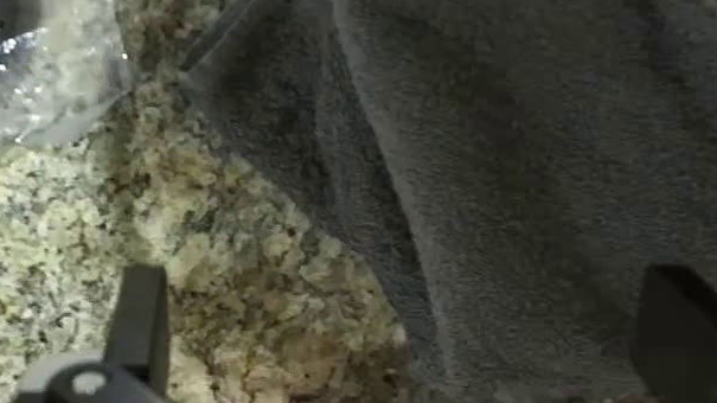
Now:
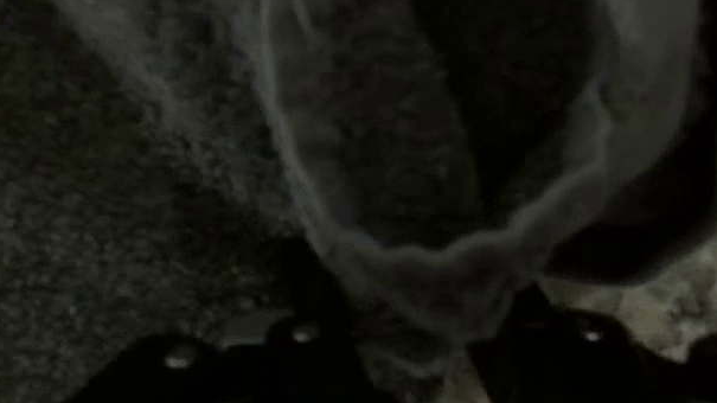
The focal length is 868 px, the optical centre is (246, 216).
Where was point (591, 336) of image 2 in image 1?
on the gripper
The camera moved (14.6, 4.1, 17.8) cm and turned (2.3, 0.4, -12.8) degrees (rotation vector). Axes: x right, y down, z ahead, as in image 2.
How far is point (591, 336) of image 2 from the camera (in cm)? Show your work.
Match in image 1: it moves with the camera, so can't triangulate
Depth by eye ≈ 12.8 cm
